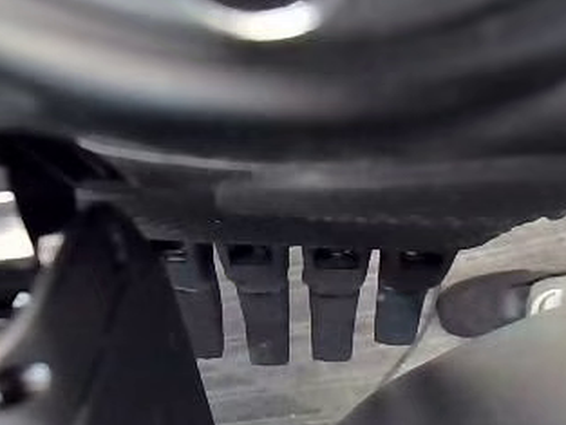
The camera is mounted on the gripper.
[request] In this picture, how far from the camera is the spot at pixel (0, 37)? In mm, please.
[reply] About 50 mm
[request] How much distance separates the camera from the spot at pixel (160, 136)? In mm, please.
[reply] About 58 mm
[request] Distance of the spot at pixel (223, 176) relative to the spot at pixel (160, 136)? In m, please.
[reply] About 0.011 m
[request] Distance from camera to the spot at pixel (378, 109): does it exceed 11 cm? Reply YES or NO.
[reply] NO
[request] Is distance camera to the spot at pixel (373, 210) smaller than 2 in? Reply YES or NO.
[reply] NO
